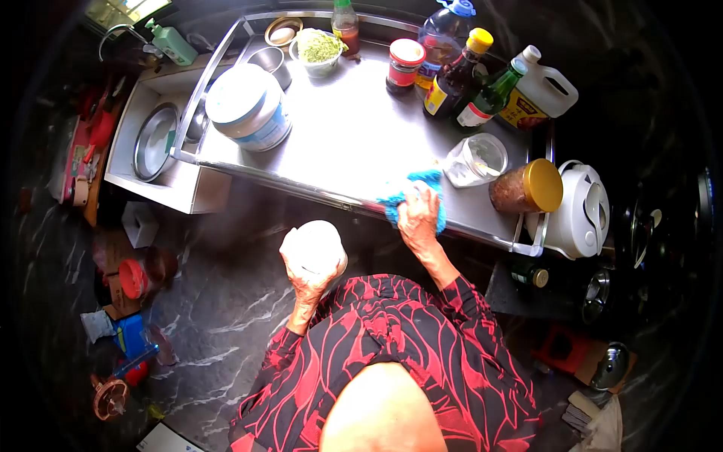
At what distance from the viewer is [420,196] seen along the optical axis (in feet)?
1.364

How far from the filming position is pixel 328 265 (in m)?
0.370

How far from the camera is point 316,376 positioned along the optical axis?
21.5 cm

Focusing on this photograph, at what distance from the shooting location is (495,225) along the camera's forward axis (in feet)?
1.522

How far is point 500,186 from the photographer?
0.416m

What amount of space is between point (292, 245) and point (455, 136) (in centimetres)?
40.2

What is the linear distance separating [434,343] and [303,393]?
16.8 centimetres

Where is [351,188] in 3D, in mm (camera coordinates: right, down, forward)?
(-21, -78, 473)

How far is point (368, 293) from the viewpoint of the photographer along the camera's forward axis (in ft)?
1.460

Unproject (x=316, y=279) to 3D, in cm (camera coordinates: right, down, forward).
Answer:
(-7.4, 8.7, 37.0)

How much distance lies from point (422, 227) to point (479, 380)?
27.4 centimetres

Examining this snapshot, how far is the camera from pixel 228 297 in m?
1.380

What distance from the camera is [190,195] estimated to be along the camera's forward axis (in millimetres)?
539

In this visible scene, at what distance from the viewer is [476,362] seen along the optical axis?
0.769ft

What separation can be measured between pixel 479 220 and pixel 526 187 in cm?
15.6

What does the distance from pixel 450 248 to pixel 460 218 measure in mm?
813

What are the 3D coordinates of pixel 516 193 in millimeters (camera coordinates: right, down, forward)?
(291, -63, 359)

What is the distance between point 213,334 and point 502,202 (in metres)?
1.930
